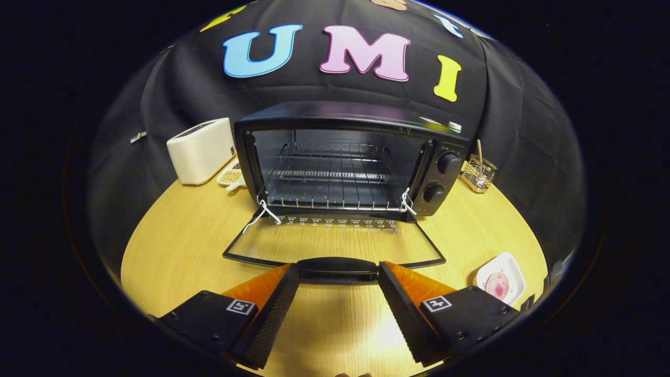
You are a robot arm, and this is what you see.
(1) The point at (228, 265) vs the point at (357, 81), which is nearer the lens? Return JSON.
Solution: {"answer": "point at (228, 265)"}
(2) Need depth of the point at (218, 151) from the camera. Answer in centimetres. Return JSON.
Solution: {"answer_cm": 40.5}
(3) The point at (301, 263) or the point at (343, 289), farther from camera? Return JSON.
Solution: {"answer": "point at (343, 289)"}
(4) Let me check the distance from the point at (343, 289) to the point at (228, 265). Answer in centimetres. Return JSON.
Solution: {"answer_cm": 19.2}
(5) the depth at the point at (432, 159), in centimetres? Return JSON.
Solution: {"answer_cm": 22.4}
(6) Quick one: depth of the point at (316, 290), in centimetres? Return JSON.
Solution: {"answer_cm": 21.0}
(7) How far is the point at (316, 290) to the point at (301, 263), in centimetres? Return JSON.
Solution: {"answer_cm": 10.0}
